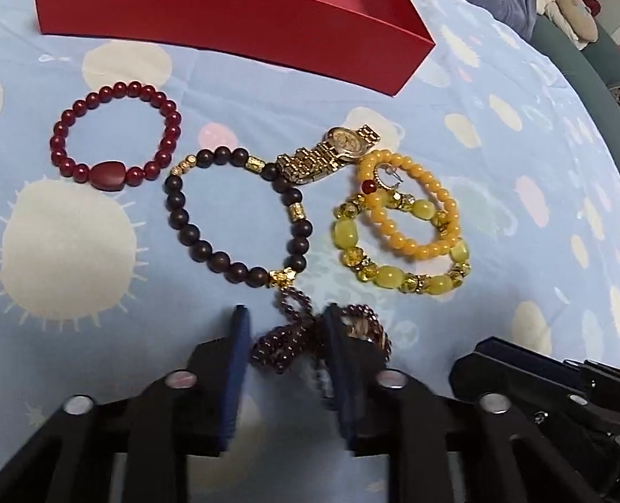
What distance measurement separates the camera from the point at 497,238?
0.661 feet

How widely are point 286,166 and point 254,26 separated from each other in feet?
0.281

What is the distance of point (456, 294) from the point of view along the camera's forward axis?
0.172 meters

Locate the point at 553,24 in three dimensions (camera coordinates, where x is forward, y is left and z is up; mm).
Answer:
(1039, -1151, 995)

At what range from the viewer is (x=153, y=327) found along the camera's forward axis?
114 millimetres

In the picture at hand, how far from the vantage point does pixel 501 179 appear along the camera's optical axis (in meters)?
0.229

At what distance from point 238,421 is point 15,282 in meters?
0.099

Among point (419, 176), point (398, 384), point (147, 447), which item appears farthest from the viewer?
point (419, 176)

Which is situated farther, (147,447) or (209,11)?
(209,11)

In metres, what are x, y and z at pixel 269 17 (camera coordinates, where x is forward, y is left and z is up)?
(0.153, 0.020, 0.124)

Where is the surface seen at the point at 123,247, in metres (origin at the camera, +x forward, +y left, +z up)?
(0.119, 0.071, 0.000)

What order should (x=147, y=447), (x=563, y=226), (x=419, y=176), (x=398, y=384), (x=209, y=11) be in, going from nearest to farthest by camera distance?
(x=147, y=447) → (x=398, y=384) → (x=209, y=11) → (x=419, y=176) → (x=563, y=226)

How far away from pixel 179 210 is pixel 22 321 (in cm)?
7.8

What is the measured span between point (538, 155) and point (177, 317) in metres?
0.338

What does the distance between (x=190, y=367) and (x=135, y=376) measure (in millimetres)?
36

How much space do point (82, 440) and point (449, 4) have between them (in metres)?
0.552

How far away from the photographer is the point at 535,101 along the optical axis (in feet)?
1.120

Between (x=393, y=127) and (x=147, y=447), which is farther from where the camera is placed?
(x=393, y=127)

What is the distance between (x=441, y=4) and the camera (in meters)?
0.349

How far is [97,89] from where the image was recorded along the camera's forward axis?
0.446 ft

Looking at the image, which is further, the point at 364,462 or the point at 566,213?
the point at 566,213

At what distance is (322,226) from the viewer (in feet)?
0.510

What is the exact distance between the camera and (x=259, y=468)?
4.30 inches
